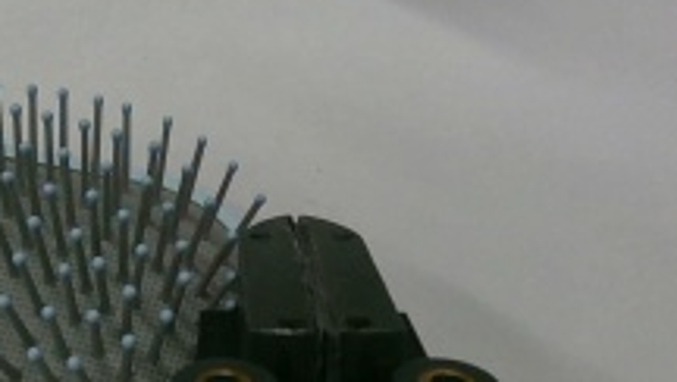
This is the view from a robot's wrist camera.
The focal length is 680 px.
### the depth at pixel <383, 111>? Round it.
roughly 17 cm

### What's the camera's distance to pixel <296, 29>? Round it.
roughly 18 cm

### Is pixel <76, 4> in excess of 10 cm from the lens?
yes

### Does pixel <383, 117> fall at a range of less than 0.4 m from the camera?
yes

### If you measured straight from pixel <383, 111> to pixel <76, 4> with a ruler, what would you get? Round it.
roughly 9 cm

